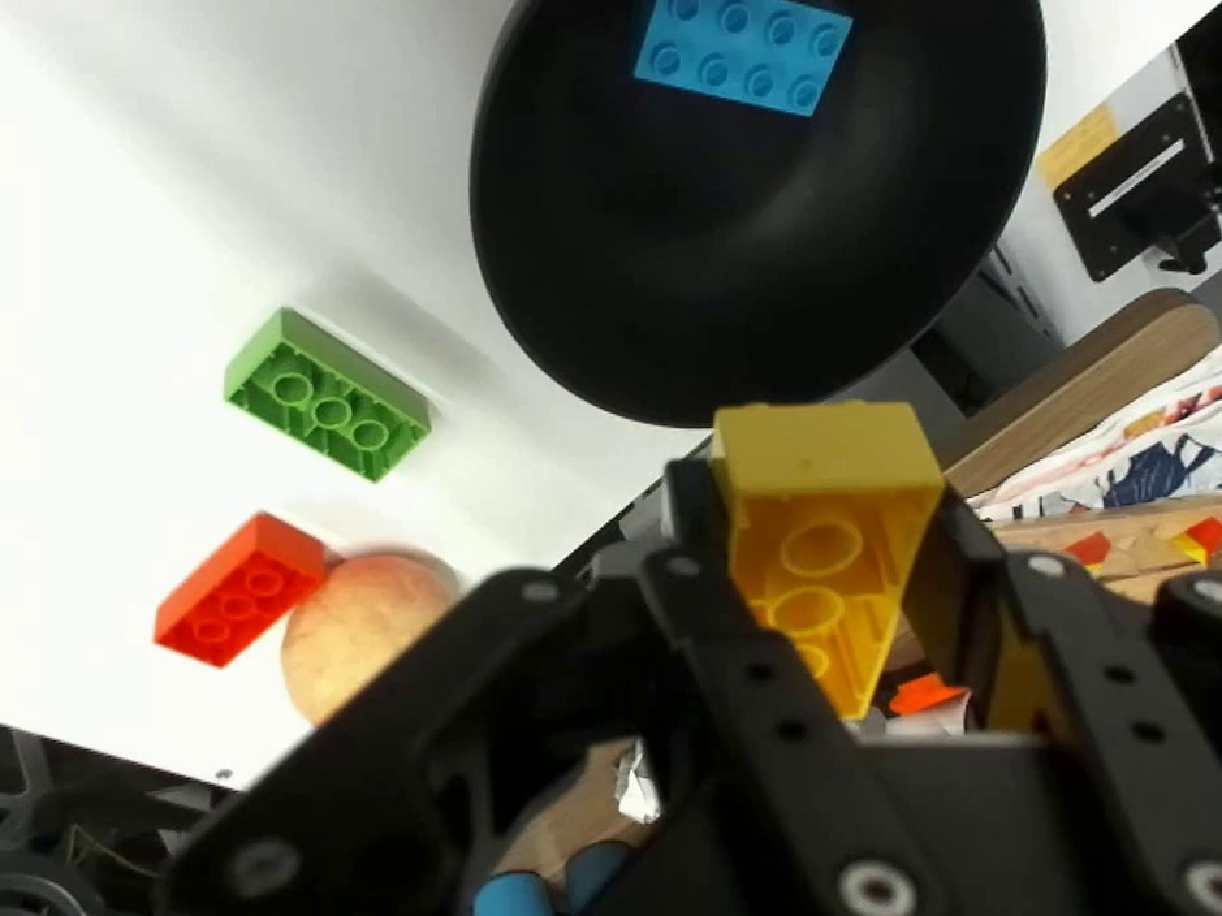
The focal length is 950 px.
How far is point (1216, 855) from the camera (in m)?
0.07
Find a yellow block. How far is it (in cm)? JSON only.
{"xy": [836, 456], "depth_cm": 15.1}
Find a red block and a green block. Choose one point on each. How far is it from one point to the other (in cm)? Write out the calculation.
Red block: at (244, 590), depth ≈ 37.5 cm
Green block: at (329, 397), depth ≈ 32.5 cm
Offset across the image ≈ 8.7 cm
Depth offset = 37.5 - 32.5 = 5.0 cm
Distance = sqrt(offset across the image^2 + depth offset^2) = sqrt(8.7^2 + 5.0^2) = 10.0 cm
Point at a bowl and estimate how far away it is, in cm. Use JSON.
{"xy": [704, 286], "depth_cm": 34.5}
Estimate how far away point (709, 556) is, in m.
0.13
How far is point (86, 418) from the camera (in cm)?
33.0
